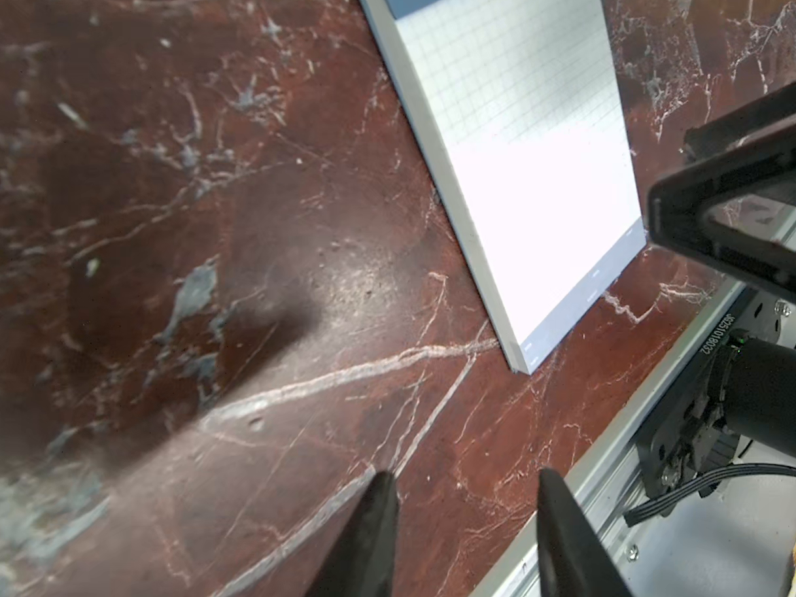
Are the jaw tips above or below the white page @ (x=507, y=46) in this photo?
below

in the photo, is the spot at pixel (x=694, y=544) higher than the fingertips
no

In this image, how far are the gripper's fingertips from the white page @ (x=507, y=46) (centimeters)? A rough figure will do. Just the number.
12

